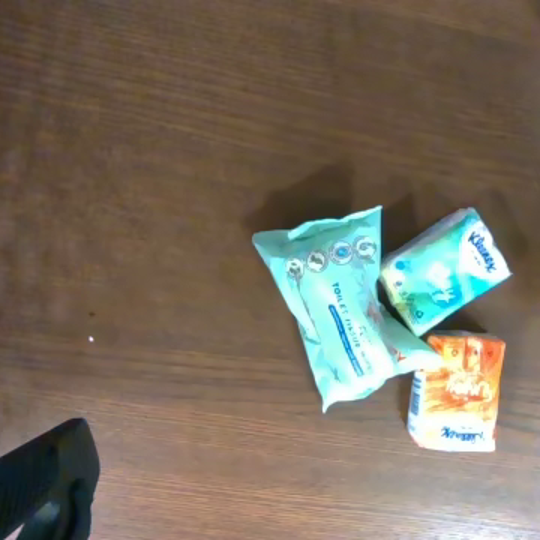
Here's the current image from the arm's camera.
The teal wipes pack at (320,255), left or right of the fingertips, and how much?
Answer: Left by 1.2 cm.
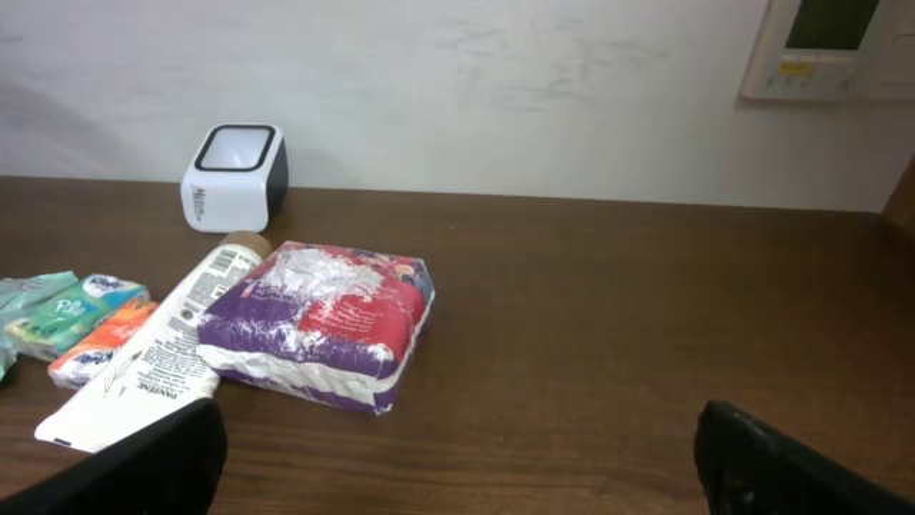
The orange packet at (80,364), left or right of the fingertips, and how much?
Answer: Left by 24.5 cm.
